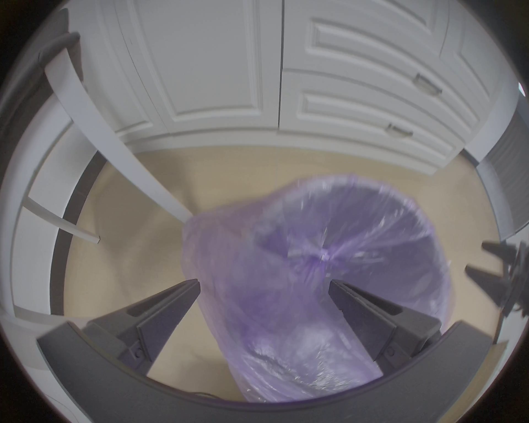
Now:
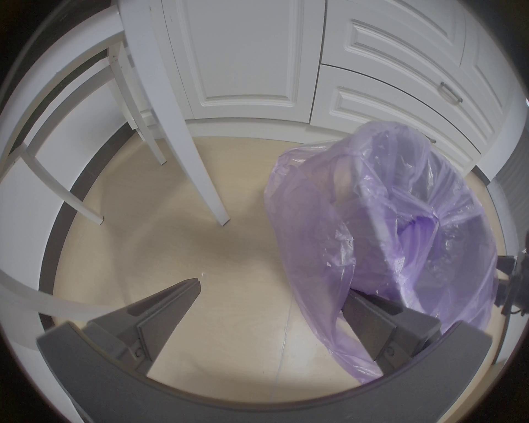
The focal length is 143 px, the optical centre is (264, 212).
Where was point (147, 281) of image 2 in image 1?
[147, 290]
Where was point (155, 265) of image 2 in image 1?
[152, 276]
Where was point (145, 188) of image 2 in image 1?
[133, 205]
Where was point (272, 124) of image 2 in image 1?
[243, 132]
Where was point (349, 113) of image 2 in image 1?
[317, 114]
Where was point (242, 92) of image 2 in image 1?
[210, 105]
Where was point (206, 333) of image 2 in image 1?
[200, 328]
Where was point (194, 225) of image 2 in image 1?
[180, 238]
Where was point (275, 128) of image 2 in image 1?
[246, 135]
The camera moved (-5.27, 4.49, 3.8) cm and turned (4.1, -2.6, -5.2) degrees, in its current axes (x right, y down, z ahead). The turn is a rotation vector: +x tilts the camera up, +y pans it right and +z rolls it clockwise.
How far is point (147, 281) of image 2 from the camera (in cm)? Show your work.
Same point in image 1: (147, 290)
Lens distortion: too large to triangulate
Depth ~ 25.8 cm
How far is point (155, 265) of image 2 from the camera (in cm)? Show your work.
Same point in image 1: (152, 276)
Lens distortion: too large to triangulate
Depth ~ 27.6 cm
